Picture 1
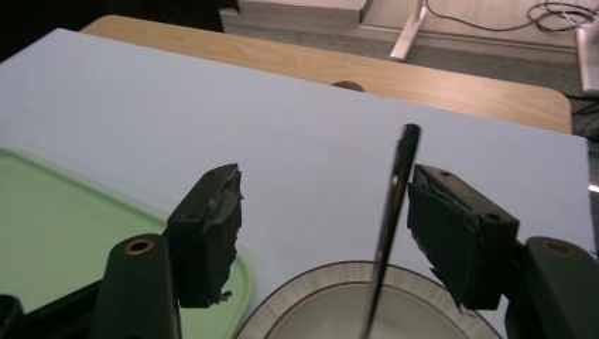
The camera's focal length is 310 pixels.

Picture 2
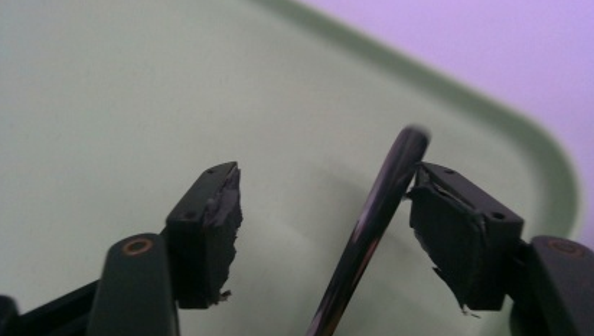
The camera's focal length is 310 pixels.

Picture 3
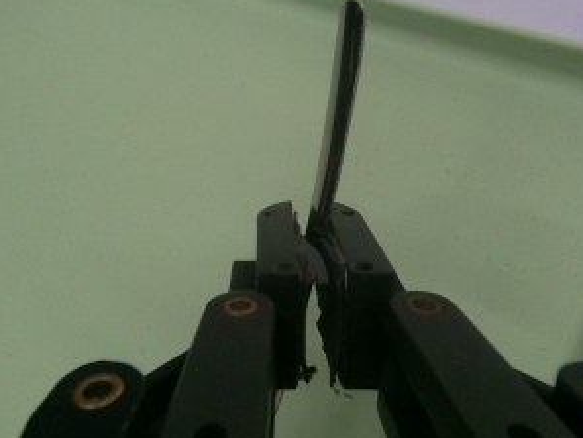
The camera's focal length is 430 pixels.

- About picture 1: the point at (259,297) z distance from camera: 238 millimetres
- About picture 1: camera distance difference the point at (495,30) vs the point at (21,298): 1202 millimetres
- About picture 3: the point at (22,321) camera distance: 184 millimetres
